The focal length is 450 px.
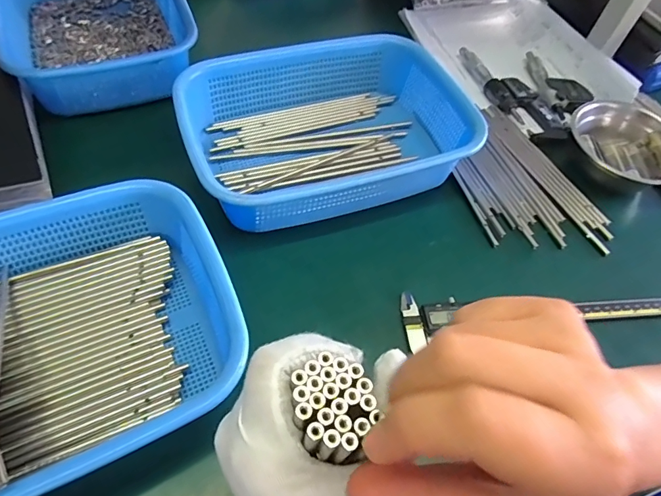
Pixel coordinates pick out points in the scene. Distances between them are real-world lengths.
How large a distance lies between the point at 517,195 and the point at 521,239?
0.058 m

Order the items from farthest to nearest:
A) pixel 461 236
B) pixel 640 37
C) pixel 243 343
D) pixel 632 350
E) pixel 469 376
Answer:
pixel 640 37 > pixel 461 236 > pixel 632 350 > pixel 243 343 > pixel 469 376

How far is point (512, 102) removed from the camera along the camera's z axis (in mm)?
561

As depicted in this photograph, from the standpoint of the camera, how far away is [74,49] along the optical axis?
548mm

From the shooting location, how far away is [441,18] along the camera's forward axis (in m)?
0.675

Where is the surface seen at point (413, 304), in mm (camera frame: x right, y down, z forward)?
(74, 50, 406)

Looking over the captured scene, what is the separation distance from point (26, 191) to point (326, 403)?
1.284 ft

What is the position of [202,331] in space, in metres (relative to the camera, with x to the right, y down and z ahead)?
(-0.108, 0.070, 0.376)

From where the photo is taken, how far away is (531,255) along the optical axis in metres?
0.454

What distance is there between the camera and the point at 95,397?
318 millimetres

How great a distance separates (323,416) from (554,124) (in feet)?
1.693

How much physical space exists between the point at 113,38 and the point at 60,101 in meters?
0.146

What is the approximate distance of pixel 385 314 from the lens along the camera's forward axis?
411 mm

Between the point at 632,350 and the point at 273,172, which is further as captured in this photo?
the point at 273,172

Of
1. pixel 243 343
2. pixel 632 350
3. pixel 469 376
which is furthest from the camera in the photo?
pixel 632 350

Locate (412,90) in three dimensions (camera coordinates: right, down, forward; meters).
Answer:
(0.097, -0.186, 0.536)

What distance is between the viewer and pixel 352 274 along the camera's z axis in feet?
1.424

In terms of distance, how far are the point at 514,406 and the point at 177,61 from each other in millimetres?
520

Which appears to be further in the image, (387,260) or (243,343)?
(387,260)

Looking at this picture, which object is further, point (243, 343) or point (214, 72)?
point (214, 72)

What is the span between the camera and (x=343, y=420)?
15.9 centimetres

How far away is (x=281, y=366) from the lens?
172 millimetres

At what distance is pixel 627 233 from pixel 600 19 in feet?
0.940
